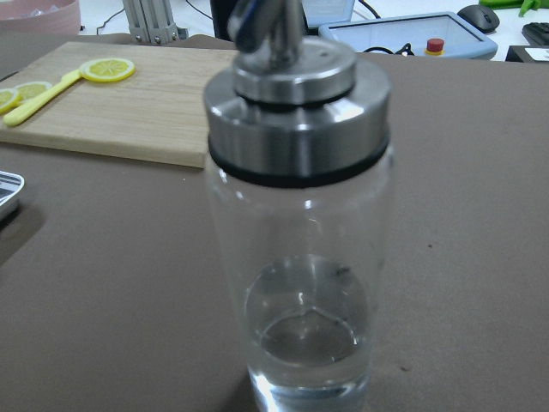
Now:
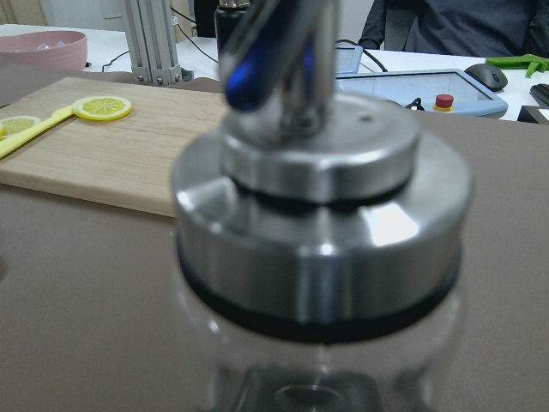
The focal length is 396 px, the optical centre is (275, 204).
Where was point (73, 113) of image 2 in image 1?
[81, 76]
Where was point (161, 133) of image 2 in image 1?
[166, 90]
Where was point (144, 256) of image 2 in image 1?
[163, 199]
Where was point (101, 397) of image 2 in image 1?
[143, 306]
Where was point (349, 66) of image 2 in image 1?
[342, 15]
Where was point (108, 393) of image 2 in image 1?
[148, 303]
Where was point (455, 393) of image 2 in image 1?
[428, 289]
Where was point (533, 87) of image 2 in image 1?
[525, 27]
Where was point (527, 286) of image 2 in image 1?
[496, 205]
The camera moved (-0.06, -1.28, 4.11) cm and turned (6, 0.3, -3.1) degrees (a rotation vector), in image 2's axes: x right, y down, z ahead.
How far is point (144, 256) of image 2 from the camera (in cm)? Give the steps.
In image 1: (163, 199)
Lens distortion: small
Corrected for the turn = (163, 199) rotated by (-6, -0.3, 3.1) degrees = (160, 234)
Shift in y = 234 - 256 = -22 px
Pixels from centre = 234 - 204 = 30 px
Depth = (focal length * move down - pixels from centre * move ahead) / shift = (396 * (-1.28) - 30 * 4.11) / (-22) = (-506.88 - 123.3) / (-22) = -630.18 / (-22) = 28.6 cm
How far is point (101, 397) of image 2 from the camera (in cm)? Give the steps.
In image 1: (143, 306)
Lens distortion: small
Corrected for the turn = (143, 306) rotated by (-6, -0.3, 3.1) degrees = (130, 344)
Shift in y = 344 - 397 = -53 px
Pixels from centre = 344 - 204 = 140 px
Depth = (focal length * move down - pixels from centre * move ahead) / shift = (396 * (-1.28) - 140 * 4.11) / (-53) = (-506.88 - 575.4) / (-53) = -1082.28 / (-53) = 20.4 cm
